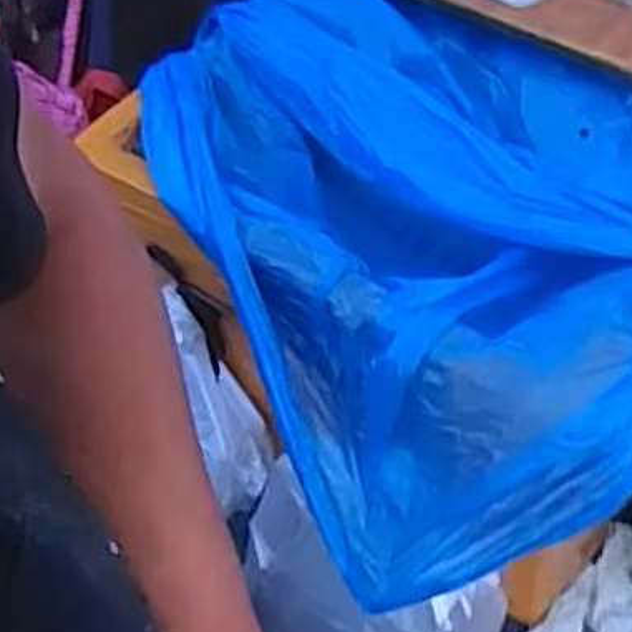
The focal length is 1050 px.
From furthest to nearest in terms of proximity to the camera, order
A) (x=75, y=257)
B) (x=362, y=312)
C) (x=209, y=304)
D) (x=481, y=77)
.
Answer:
(x=481, y=77)
(x=209, y=304)
(x=362, y=312)
(x=75, y=257)

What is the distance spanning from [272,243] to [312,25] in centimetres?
30.8

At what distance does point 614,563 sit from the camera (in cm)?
92.0

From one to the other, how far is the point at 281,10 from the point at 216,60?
0.316 feet

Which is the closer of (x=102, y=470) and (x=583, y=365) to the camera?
(x=102, y=470)

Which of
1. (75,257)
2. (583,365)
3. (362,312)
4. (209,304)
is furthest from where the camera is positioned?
(209,304)

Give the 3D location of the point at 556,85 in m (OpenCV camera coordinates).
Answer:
(0.225, -0.216, 0.964)

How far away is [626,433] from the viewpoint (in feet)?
2.275

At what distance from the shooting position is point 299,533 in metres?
0.917

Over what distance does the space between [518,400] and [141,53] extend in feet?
2.165

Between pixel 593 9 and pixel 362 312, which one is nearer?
pixel 362 312

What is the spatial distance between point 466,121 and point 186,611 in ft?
1.799

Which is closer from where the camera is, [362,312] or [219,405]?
[362,312]

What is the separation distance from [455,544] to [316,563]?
201 millimetres

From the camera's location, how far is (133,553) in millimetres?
558

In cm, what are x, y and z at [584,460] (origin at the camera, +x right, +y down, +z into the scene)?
(17.8, 9.5, 69.5)

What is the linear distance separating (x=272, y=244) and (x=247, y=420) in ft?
0.647

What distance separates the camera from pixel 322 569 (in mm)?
908

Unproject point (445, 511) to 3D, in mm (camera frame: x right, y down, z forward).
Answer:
(91, 136, 742)

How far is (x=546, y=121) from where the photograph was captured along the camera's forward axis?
958mm

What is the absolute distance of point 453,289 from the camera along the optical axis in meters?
0.766

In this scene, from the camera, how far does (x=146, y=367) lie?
20.87 inches

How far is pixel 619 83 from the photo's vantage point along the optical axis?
93.4cm
